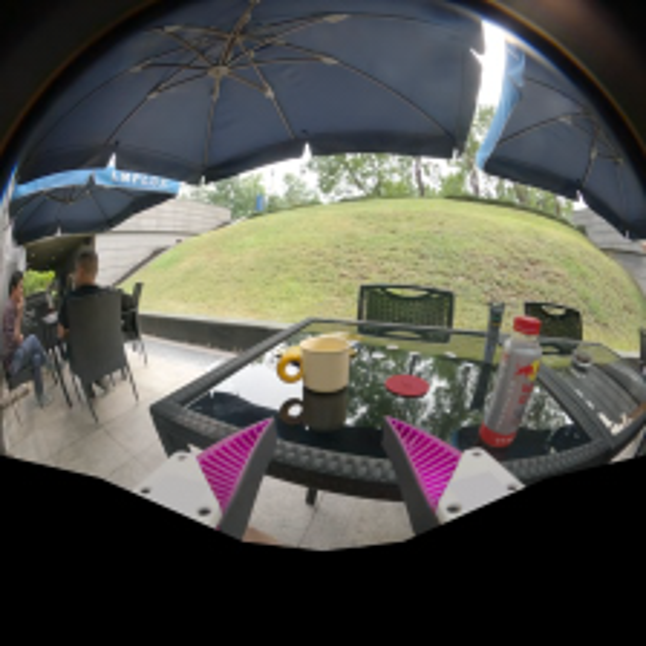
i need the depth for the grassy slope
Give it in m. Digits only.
3.92
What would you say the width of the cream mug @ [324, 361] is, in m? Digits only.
0.12
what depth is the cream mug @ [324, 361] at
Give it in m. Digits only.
0.42
